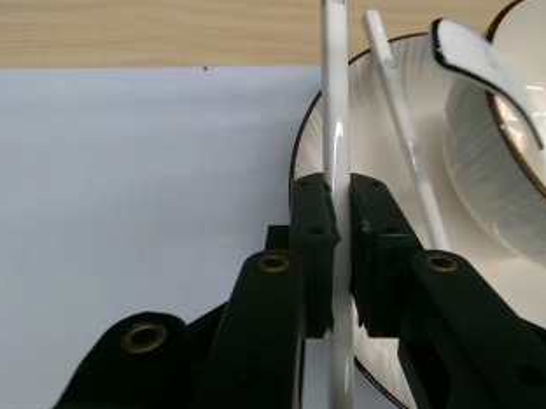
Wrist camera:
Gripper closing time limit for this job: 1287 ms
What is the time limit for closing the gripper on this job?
The gripper closing time limit is 1287 ms.
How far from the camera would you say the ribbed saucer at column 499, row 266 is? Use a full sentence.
Looking through the camera, the ribbed saucer at column 499, row 266 is about 0.166 meters away.
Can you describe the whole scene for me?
A black two-fingered gripper is holding a slim white chopstick upright in the view. To the right, a white plate with a dark brown rim holds another white chopstick and a bowl with a spoon. A plain white sheet covers much of the left side, with light wood-grain surface showing along the top.
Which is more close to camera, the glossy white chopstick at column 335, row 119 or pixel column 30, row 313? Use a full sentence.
Between the glossy white chopstick at column 335, row 119 and pixel column 30, row 313, the one closer to the camera is the glossy white chopstick at column 335, row 119.
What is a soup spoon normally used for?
Scooping up soup or other food
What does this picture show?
It shows a black gripper grasping a white chopstick beside a brown-rimmed white plate that holds a second stick, a bowl and a spoon.
